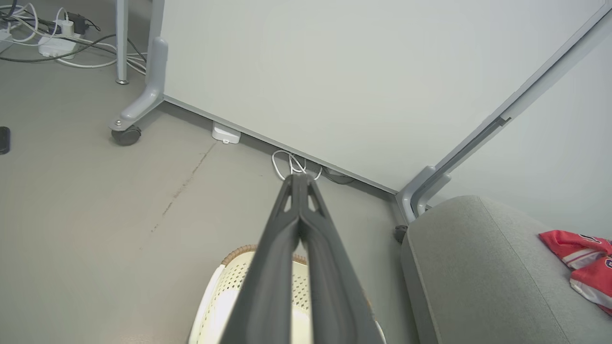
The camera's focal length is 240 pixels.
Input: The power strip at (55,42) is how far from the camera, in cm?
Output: Depth: 73.5 cm.
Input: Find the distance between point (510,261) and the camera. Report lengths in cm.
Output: It's about 43.6 cm away.
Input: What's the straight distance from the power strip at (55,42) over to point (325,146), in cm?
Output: Roughly 99.6 cm in a straight line.
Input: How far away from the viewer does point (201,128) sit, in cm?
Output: Somewhere near 78.7 cm.
